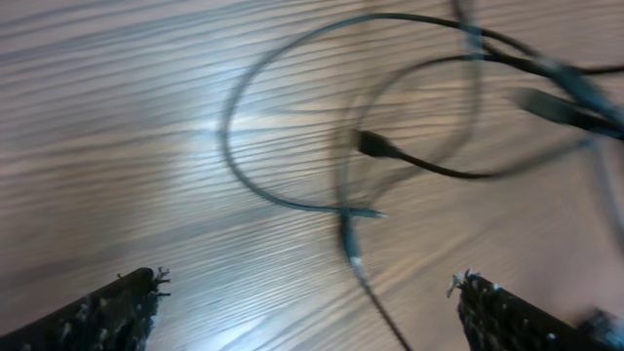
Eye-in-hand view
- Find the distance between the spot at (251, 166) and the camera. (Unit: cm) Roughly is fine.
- Depth: 25 centimetres.
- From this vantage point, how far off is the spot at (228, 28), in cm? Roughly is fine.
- Roughly 23 centimetres from the viewpoint.
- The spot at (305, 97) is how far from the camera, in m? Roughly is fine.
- I'd estimate 0.26 metres.
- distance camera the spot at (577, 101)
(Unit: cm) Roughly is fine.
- Maybe 41 centimetres.
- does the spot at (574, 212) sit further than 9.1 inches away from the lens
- Yep.
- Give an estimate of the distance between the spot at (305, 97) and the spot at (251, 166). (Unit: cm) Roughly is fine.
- Looks like 7 centimetres.
